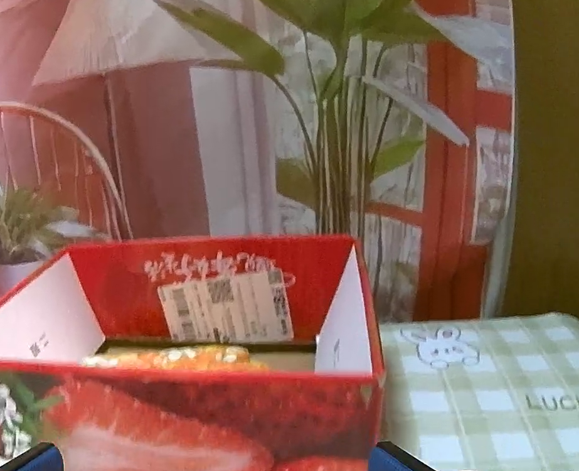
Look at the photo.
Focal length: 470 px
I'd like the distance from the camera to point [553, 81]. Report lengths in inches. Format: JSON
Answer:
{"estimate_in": 19.8}
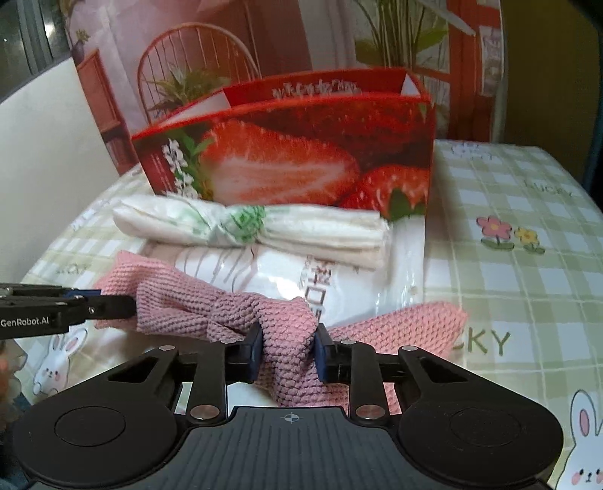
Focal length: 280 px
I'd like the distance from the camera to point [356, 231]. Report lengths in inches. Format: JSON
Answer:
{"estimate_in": 7.5}
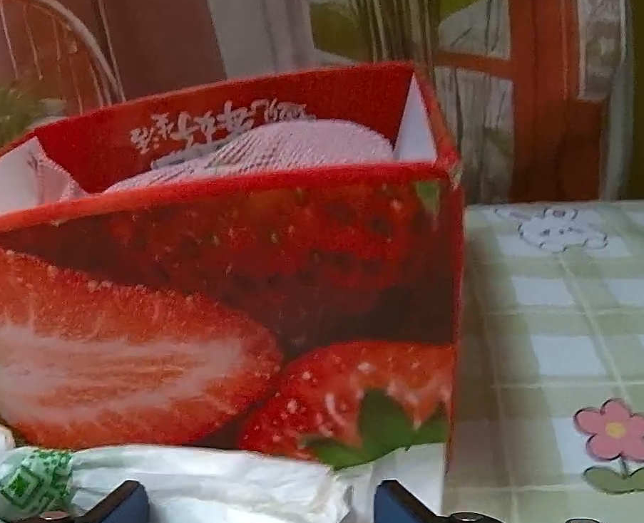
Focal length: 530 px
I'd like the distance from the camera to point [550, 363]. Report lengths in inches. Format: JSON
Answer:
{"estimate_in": 10.2}
